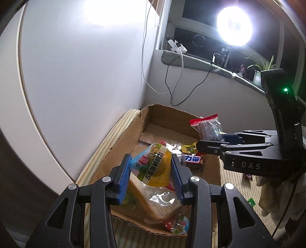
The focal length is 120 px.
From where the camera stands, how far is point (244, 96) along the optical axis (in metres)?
0.541

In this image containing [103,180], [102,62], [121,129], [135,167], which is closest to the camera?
[103,180]

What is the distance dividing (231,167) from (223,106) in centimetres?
67.3

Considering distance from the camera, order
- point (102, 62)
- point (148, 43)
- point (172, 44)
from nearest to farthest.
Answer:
1. point (102, 62)
2. point (148, 43)
3. point (172, 44)

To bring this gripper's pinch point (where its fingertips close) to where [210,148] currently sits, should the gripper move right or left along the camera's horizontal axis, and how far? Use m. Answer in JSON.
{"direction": "right", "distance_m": 0.080}

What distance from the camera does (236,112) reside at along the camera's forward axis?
61.4cm

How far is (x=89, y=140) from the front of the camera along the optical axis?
0.677 ft

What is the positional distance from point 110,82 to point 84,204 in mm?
233

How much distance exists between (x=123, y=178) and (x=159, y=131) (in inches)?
8.89

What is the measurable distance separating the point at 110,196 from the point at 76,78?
14.9cm

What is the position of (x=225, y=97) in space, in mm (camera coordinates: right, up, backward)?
(447, 173, -587)

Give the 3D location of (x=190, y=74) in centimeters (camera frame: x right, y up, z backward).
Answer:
(21.6, 28.1, -56.3)

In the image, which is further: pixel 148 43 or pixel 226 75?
pixel 226 75

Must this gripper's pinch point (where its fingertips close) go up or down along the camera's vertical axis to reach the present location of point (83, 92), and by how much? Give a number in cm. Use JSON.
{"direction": "up", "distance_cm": 8.7}

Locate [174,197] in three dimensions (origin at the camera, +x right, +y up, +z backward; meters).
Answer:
(0.033, -0.098, -0.139)

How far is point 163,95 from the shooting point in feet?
2.189

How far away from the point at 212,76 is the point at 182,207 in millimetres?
636

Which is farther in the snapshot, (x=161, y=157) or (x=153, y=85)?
(x=153, y=85)

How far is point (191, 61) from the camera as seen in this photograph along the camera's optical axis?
1.716 ft

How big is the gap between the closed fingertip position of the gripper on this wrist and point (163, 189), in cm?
5.6

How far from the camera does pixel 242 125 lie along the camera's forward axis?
2.154 ft

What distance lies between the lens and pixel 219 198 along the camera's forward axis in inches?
2.36

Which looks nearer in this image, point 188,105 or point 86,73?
point 86,73

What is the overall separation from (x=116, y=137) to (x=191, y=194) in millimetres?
240

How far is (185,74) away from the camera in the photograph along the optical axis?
57.0 cm

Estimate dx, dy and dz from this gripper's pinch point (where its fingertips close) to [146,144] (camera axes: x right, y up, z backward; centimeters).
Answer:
(-0.8, -0.5, -13.1)

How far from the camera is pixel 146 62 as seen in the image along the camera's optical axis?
47.5cm
